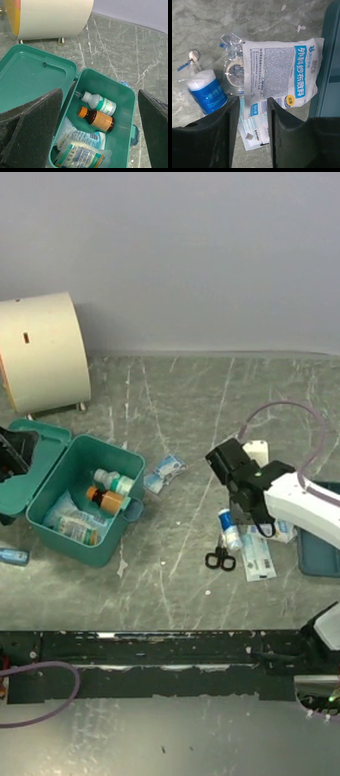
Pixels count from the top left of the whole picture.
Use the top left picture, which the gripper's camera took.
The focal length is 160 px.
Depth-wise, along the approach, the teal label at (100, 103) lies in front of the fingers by thirteen centimetres.
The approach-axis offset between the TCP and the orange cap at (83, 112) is ten centimetres.
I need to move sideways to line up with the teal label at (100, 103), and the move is two centimetres to the left.
